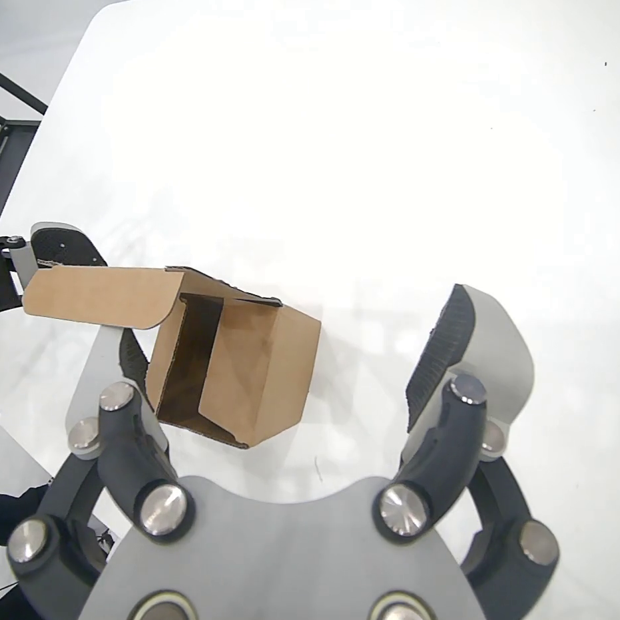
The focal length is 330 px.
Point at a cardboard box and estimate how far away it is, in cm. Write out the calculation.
Location: (232, 360)
Edge pixels: (25, 291), (307, 391)
Apparent size = √((307 - 25)² + (391 - 291)²) = 299 px
True size ≈ 17.4 cm
Depth = focal length · true size / apparent size = 330 · 17.4 / 299 = 19.2 cm
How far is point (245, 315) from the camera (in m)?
0.186
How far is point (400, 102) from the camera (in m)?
0.267
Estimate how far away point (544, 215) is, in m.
0.214
